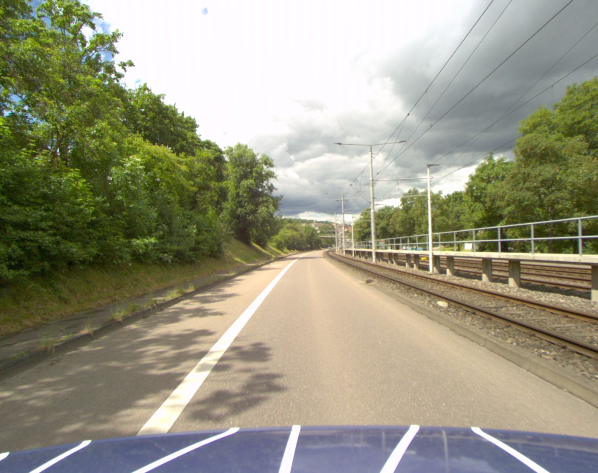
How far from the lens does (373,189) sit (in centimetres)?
3205

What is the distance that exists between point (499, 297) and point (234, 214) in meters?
42.2

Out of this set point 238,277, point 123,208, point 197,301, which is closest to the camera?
point 197,301

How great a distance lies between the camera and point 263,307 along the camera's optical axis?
9.74 m

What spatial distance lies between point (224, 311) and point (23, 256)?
452 cm

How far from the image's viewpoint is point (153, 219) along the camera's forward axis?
1335 centimetres

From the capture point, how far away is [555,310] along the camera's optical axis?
26.5ft

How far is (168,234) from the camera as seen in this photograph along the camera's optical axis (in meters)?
16.9

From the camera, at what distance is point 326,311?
8747 millimetres

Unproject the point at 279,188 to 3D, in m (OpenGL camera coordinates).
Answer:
(-2.80, 6.74, -49.72)

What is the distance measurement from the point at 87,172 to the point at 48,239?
4918 millimetres

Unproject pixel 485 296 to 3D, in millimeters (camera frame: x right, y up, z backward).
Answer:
(5354, -1744, -10003)

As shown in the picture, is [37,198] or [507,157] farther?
[507,157]

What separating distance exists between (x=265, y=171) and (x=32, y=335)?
43.7m

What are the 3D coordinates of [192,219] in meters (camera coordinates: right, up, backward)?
(-6.29, 1.00, -20.73)

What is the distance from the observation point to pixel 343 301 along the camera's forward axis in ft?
33.9

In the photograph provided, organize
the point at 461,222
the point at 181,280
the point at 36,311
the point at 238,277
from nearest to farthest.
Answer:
the point at 36,311 < the point at 181,280 < the point at 238,277 < the point at 461,222

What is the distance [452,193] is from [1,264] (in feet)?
253

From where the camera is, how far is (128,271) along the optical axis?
42.0ft

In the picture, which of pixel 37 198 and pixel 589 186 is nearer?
pixel 37 198

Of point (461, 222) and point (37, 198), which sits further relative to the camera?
point (461, 222)

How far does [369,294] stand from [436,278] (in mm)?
5772

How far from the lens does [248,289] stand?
13995 mm
